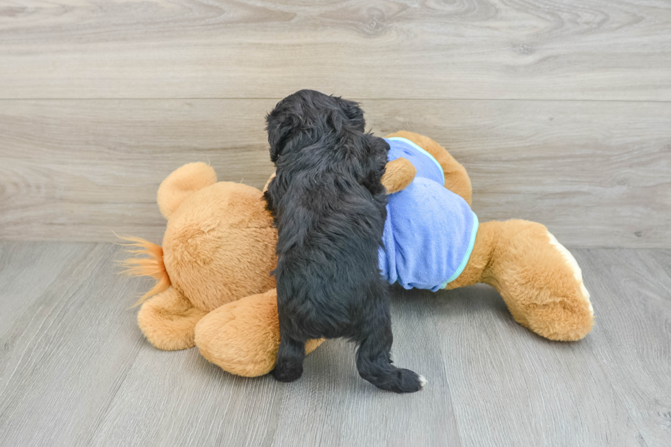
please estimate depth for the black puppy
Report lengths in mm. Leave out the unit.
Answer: 612
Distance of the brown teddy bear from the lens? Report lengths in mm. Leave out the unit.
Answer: 716
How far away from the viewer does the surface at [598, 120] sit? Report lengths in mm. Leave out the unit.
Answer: 863
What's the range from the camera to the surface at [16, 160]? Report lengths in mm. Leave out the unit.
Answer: 929
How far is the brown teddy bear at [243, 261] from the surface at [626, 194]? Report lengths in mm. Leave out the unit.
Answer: 578
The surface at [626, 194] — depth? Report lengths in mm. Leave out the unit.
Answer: 912
